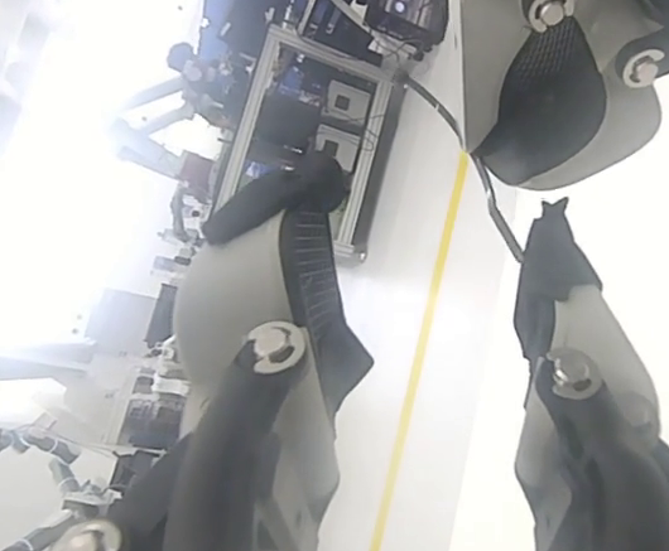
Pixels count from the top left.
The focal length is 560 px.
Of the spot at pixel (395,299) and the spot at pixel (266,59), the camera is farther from the spot at pixel (266,59).
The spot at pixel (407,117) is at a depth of 326 centimetres.
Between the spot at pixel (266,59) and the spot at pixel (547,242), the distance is 359 centimetres.
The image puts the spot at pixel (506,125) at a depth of 15 centimetres.
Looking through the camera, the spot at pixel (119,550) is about 8 centimetres away.
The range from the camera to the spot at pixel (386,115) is 353 centimetres.
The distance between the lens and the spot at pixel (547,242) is 11 centimetres.
